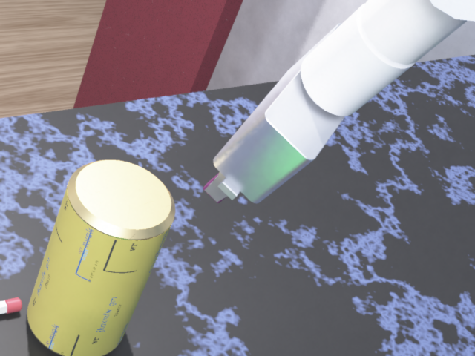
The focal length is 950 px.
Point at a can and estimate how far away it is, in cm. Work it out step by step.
Position in the image: (99, 257)
Endpoints: (50, 239), (146, 281)
Size in pixels = sqrt((146 - 50)**2 + (281 - 239)**2) = 105 px
Actual size ~ 6.4 cm
Distance from the camera = focal length * actual size / size in pixels = 950 * 6.4 / 105 = 57.9 cm
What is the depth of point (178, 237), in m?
0.730
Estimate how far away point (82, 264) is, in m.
0.555
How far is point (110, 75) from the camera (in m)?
1.827
